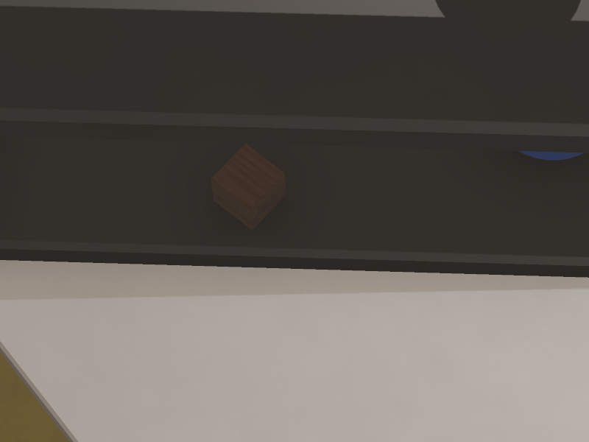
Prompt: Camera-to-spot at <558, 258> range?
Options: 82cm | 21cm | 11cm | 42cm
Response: 82cm

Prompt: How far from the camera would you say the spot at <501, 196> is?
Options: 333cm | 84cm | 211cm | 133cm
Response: 84cm

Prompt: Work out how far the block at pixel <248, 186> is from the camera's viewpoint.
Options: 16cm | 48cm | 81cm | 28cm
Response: 81cm

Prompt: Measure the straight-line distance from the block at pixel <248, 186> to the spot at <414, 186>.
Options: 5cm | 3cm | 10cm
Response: 10cm

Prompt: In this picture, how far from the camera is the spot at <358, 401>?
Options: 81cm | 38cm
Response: 81cm

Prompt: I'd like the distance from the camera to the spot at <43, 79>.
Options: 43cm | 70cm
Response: 70cm

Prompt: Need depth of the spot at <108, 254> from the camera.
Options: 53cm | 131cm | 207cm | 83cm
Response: 83cm

